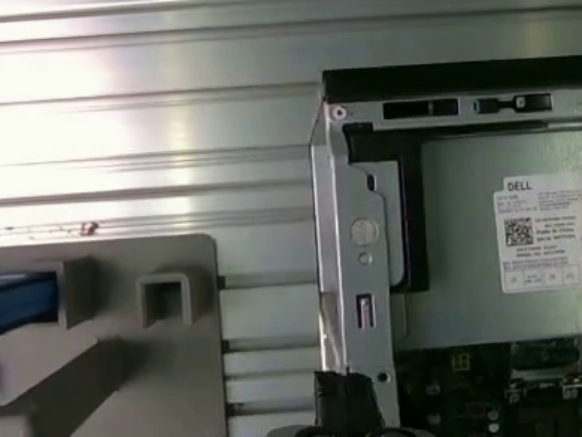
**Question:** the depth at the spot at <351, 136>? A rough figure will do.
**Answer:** 20cm

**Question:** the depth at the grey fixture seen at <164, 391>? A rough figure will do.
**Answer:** 37cm

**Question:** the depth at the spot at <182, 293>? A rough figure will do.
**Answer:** 33cm

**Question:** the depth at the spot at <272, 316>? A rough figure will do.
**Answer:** 38cm

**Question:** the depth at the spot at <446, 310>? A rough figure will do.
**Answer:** 22cm

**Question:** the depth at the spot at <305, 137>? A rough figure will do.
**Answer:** 37cm

